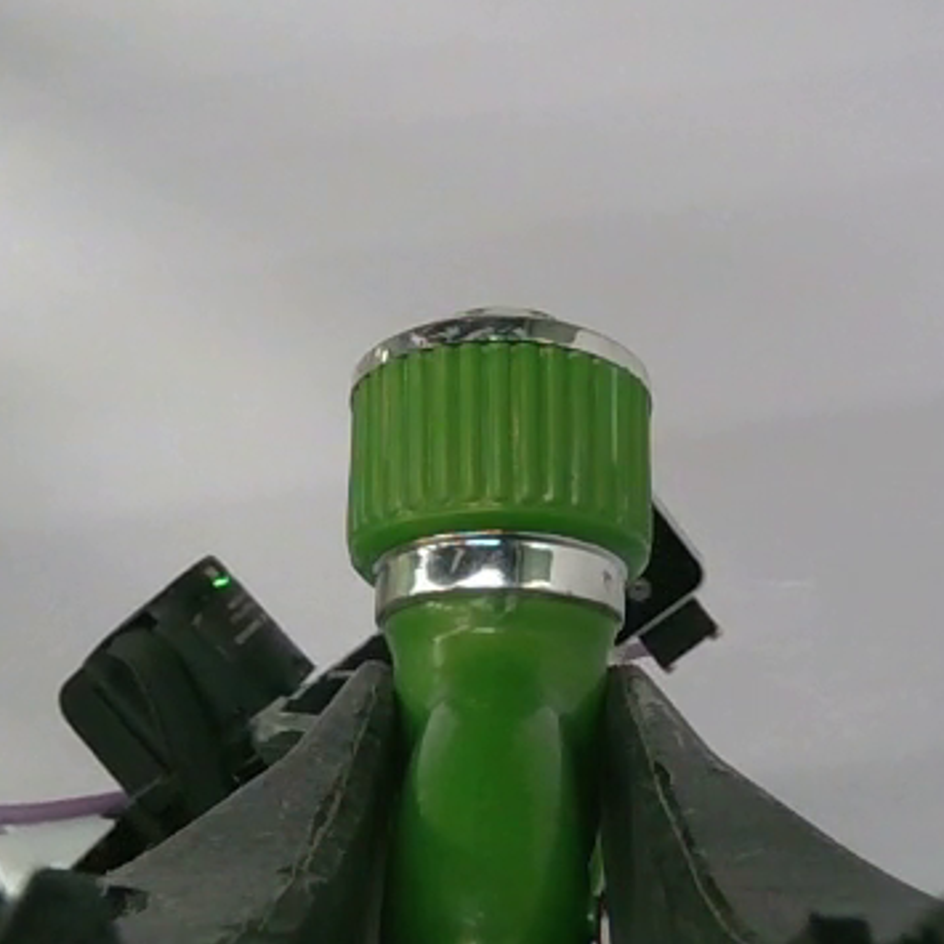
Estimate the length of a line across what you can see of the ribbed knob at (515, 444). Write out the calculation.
Actual span ≈ 3.5 cm
Opposite edges: (352, 444), (650, 444)
Span in the image = 650 − 352 = 298 px
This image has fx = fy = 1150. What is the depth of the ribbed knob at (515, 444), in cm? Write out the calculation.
Depth = focal length × actual span ÷ span in the image = 1150 × 3.5 ÷ 298 = 13.5 cm
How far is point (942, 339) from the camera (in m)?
0.725
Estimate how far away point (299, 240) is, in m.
0.677
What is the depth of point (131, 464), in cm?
70.2
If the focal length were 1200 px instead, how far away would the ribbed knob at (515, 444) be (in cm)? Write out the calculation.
Depth = focal length × actual span ÷ span in the image = 1200 × 3.5 ÷ 298 = 14.1 cm
